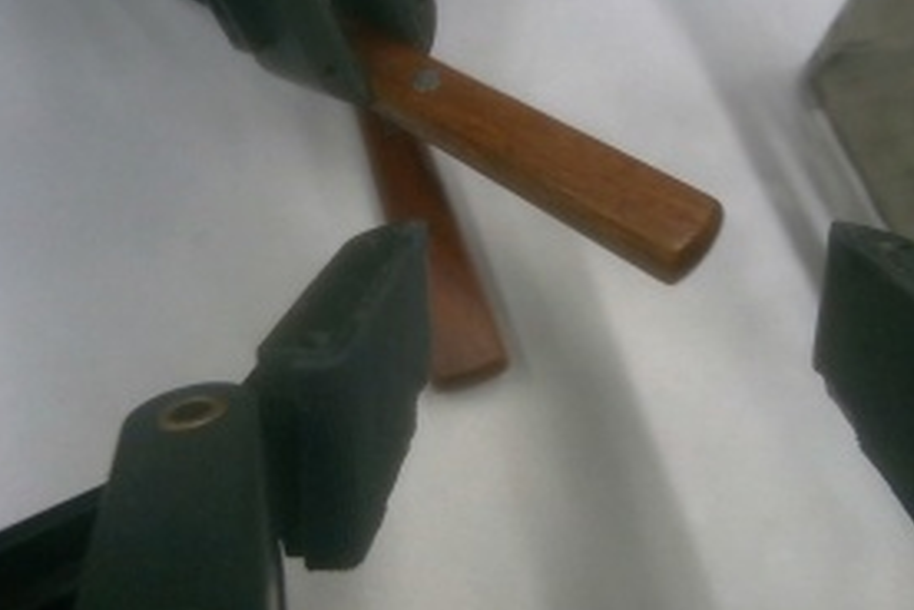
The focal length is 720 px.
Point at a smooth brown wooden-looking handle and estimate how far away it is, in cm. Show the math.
Location: (614, 197)
Edge pixels: (509, 188), (545, 116)
Apparent span = sqrt((545 - 509)^2 + (188 - 116)^2) = 80 px
Real span: about 1.4 cm
Distance from the camera = focal length * real span / apparent span = 720 * 1.4 / 80 = 12.6 cm
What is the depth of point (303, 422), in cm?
6.6
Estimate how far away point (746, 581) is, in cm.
14.1
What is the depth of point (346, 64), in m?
0.135
